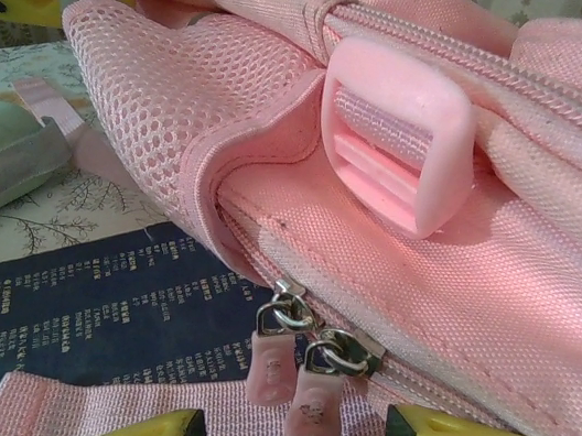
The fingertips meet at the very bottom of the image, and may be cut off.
1. How much further along its pointing direction must the tool tip go to reach the level of the loose strap at (101, 424)? Answer in a sentence.
Moving straight along its axis, the tool tip reaches the level of the loose strap at (101, 424) after 1.0 inches.
2. Distance the end effector must still advance to draw even with the pink buckle at (399, 132)? Answer in a sentence.
The forward distance from the fingertips along the gripper's pointing direction to the pink buckle at (399, 132) is 0.5 inches.
3. You're trying to reach the loose strap at (101, 424). Move left or right? Answer in a sentence.
Relative to my fingers, the loose strap at (101, 424) is on my left.
4. Left/right offset of the pink buckle at (399, 132) with respect to the end effector? Answer in a sentence.
The arm's lateral step to align the jaws with the pink buckle at (399, 132) is 0.7 inches to the right.
